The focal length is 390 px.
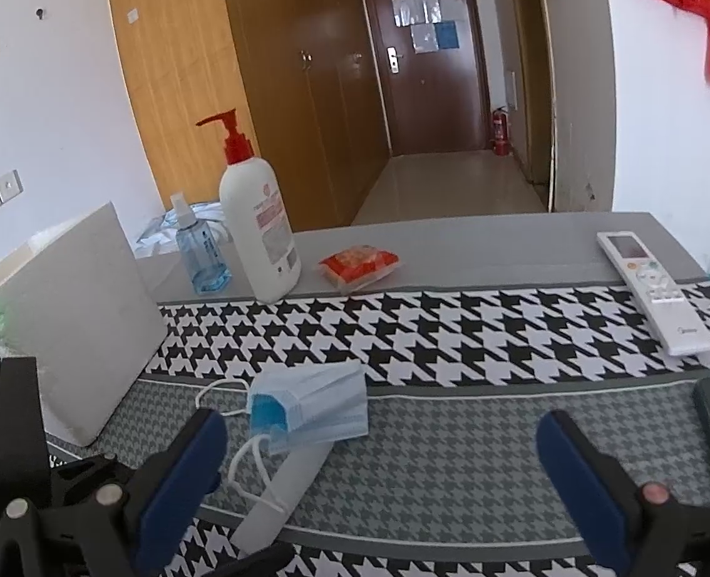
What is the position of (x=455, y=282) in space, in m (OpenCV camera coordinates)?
(0.097, -0.006, 0.361)

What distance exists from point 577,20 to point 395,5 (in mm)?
2529

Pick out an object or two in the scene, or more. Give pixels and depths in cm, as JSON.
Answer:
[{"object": "pump bottle", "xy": [258, 227], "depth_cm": 35.8}, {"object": "remote", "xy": [656, 289], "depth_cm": 25.4}, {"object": "white box", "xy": [66, 315], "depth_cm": 25.8}, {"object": "red packet", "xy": [357, 265], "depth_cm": 37.6}, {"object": "small spray bottle", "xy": [195, 252], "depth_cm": 42.6}]

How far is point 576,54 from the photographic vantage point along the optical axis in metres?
1.128

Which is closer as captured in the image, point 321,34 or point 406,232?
point 406,232

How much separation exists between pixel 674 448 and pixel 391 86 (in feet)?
12.459

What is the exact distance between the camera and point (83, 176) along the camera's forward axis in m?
1.170

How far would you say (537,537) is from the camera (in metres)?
0.150

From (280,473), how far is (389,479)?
67 mm

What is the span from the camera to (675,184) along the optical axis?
940 mm

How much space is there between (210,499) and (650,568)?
9.64 inches

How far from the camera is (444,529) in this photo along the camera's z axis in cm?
17.0

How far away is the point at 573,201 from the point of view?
5.069 ft

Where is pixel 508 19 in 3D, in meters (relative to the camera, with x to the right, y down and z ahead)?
(1.119, -2.070, 2.215)

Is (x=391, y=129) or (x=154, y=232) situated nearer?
(x=154, y=232)

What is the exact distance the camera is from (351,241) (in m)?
0.483

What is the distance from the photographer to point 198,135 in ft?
4.591

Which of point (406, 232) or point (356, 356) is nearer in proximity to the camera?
point (356, 356)
